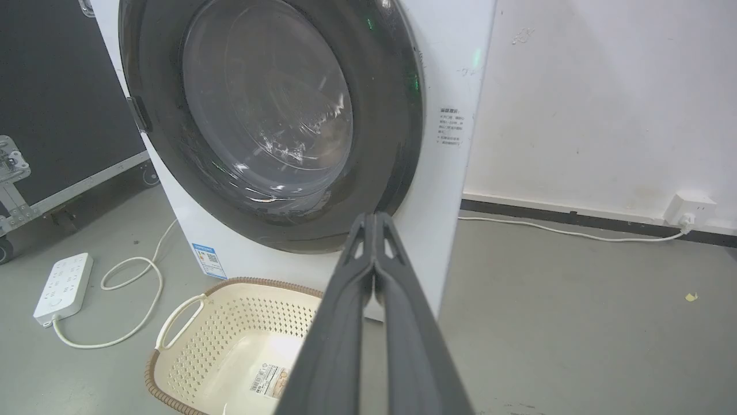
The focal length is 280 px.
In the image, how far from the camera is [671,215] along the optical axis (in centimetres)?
81.4

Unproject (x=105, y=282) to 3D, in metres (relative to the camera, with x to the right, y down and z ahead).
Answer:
(-0.754, 0.223, 0.784)

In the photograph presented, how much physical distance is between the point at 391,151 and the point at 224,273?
0.589 meters

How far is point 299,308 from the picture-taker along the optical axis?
1.896 feet

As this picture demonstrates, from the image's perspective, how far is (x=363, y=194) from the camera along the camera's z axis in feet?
1.326

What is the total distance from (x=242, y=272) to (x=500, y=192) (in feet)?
2.729

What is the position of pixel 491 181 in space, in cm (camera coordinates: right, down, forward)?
(41.8, -8.1, 94.3)

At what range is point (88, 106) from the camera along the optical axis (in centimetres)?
93.2

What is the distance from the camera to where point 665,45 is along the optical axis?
628 mm

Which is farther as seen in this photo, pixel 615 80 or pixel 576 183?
pixel 576 183

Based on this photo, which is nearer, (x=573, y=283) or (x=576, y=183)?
(x=573, y=283)

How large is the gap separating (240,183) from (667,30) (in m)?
1.019

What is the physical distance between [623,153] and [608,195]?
14.0 centimetres

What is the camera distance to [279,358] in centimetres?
58.5

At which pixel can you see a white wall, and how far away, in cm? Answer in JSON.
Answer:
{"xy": [576, 86], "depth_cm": 73.0}

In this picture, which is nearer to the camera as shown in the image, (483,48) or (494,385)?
(483,48)

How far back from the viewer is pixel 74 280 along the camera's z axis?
29.58 inches

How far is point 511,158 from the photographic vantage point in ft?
2.896
